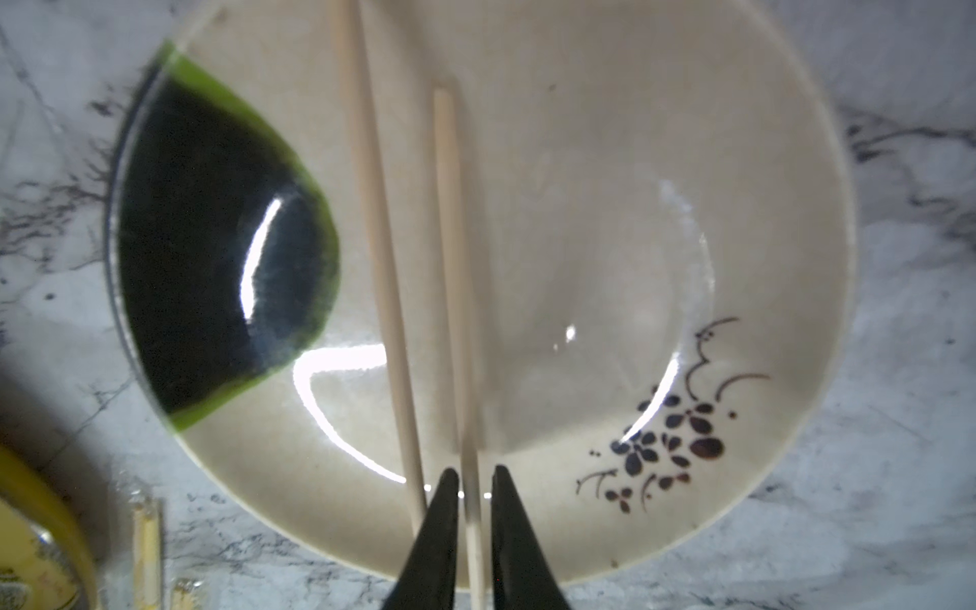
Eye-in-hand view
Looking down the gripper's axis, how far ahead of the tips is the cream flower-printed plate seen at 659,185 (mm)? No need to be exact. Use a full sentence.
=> In the pointing direction, the distance still to close between the jaws and the cream flower-printed plate seen at 659,185 is 11 millimetres.
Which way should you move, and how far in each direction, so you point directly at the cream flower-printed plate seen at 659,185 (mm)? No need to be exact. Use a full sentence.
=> Along its own axes, the gripper should go toward the cream flower-printed plate seen at 659,185 by 38 millimetres right and 75 millimetres up.
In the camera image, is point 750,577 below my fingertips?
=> Yes.
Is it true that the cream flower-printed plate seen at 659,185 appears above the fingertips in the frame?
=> Yes.
